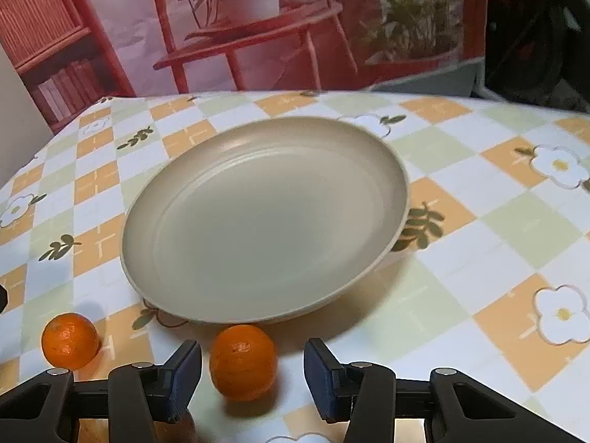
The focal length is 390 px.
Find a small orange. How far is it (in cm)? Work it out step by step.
Location: (243, 362)
Opposite edges: (243, 324), (243, 402)
Size in pixels = 402 - 324 = 78 px
Real size ≈ 3.7 cm
Distance = focal length · real size / size in pixels = 390 · 3.7 / 78 = 18.5 cm
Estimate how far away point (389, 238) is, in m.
0.200
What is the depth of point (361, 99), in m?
0.361
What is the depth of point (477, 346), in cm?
16.8
